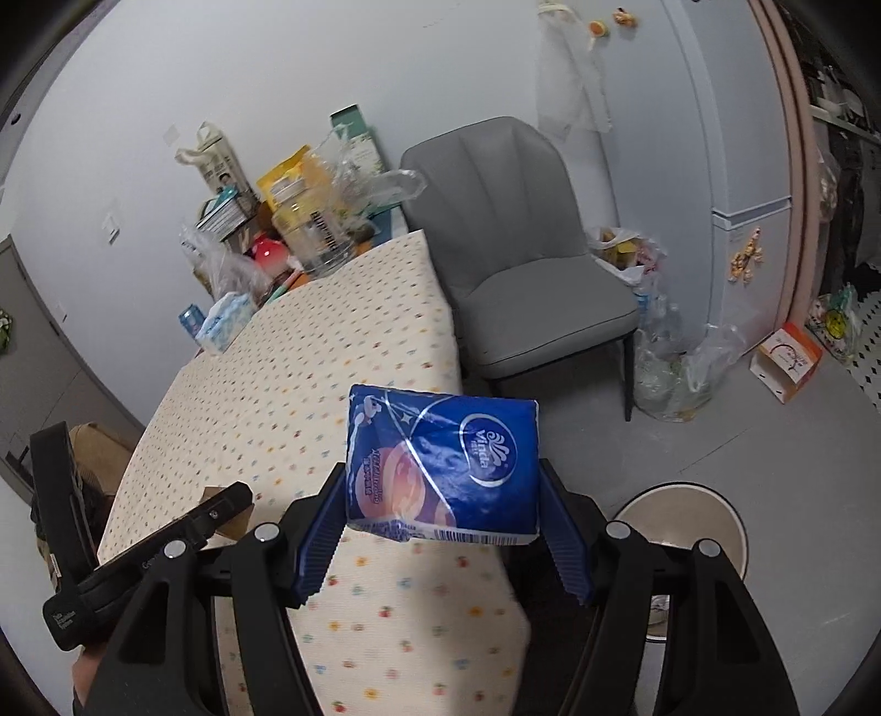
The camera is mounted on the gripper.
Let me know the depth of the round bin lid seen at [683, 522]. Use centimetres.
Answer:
About 44.4 centimetres
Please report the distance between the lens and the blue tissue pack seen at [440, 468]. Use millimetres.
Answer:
About 112 millimetres
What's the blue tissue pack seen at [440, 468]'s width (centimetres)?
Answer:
About 6.8 centimetres
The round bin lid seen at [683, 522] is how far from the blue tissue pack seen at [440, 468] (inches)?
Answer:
About 23.1 inches
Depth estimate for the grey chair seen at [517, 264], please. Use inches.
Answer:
About 39.3 inches
